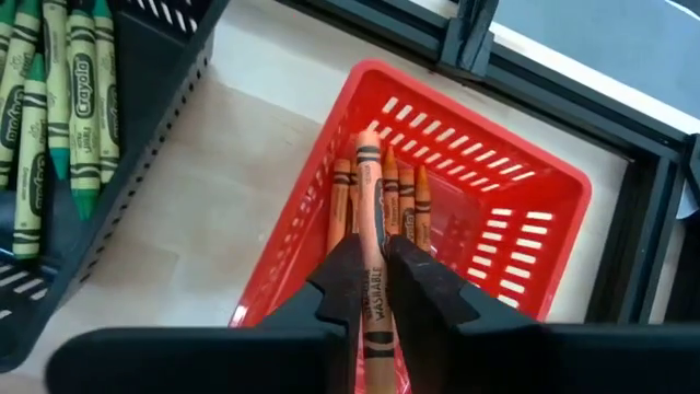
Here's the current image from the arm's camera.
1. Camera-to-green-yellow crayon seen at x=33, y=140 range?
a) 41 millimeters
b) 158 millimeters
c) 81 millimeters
b
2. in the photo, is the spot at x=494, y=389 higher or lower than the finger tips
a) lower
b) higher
a
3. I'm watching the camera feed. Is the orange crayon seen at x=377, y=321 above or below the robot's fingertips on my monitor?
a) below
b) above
a
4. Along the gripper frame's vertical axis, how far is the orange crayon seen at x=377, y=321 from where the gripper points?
6 millimeters down
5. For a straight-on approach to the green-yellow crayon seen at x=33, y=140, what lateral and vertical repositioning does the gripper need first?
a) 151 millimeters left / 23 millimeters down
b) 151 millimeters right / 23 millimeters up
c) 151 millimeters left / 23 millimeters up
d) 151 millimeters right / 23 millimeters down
c
